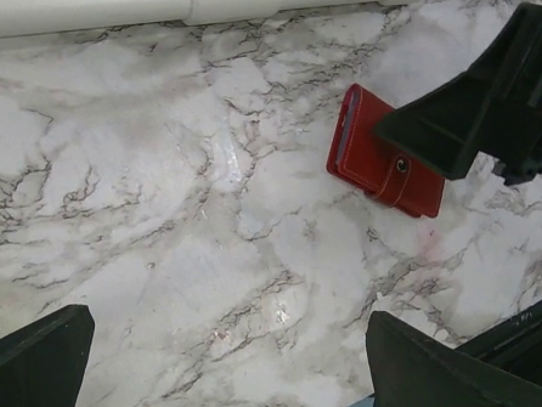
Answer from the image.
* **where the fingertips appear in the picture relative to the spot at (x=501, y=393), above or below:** Above
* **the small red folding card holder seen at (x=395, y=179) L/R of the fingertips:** Right
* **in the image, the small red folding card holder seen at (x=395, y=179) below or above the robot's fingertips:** Above
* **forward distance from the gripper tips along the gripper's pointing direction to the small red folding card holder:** 8.2 inches
